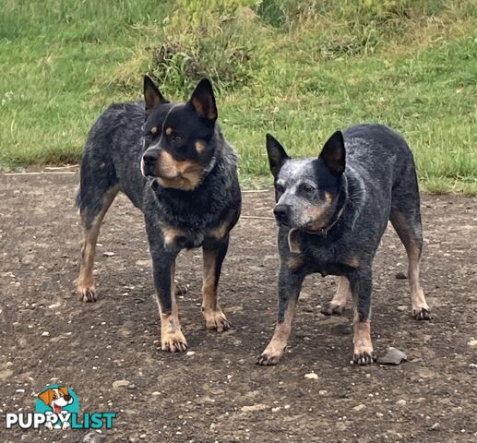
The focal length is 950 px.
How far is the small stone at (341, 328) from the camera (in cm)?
539.8
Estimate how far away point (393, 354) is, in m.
4.93
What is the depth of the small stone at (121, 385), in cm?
484.4
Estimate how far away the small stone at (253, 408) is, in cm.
453.9
